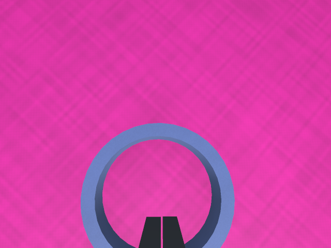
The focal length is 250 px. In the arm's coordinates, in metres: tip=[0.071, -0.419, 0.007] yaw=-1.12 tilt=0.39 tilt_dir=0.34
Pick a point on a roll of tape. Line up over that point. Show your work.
Roll of tape: at (184, 138)
Where the gripper would land: (158, 206)
Offset right in the image ≈ 0.016 m
Offset up in the image ≈ 0.044 m
Image right, in the arm's axes = (cos(yaw), sin(yaw)) = (cos(-1.12), sin(-1.12)) = (0.436, -0.900)
Image up, in the arm's axes = (-sin(yaw), cos(yaw)) = (0.900, 0.436)
Move = offset right * image right + offset up * image up = 0.016 * (0.436, -0.900) + 0.044 * (0.900, 0.436) = (0.047, 0.005) m
New position = tip + move = (0.071, -0.419) + (0.047, 0.005) = (0.118, -0.414) m
Distance to move = sqrt(0.047^2 + 0.005^2) = 0.047 m
Lined up to begin with (within 0.02 m)? 0.047 >= 0.02, so no
